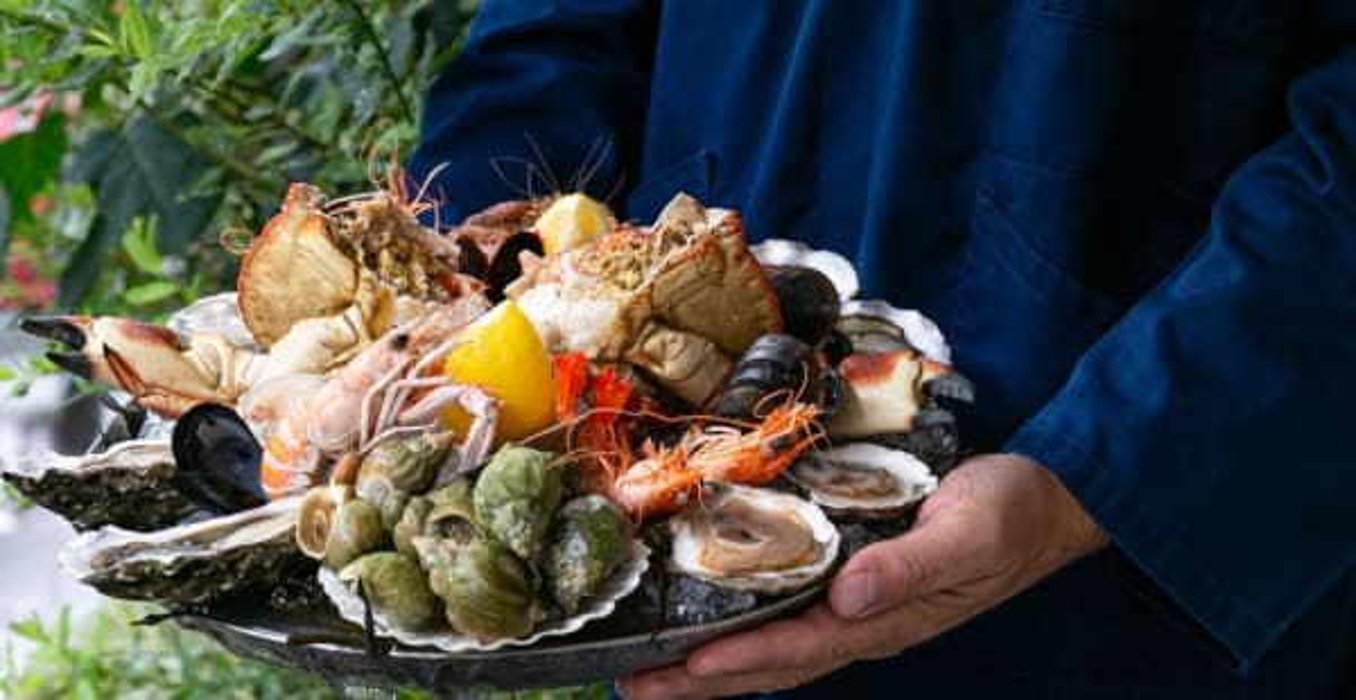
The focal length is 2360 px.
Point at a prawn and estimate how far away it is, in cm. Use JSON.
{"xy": [374, 407], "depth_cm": 120.4}
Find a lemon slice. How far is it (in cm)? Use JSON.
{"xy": [505, 373], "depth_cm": 119.7}
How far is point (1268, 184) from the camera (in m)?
1.29
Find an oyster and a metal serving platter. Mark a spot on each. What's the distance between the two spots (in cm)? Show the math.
Oyster: at (188, 556), depth ≈ 112.8 cm
Metal serving platter: at (468, 669), depth ≈ 109.7 cm
Offset in the image plane ≈ 14.5 cm
Depth offset = 112.8 - 109.7 = 3.1 cm
Straight-line distance = sqrt(offset in the image plane^2 + depth offset^2) = sqrt(14.5^2 + 3.1^2) = 14.8 cm
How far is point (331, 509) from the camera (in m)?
1.15
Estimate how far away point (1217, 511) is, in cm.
127.8
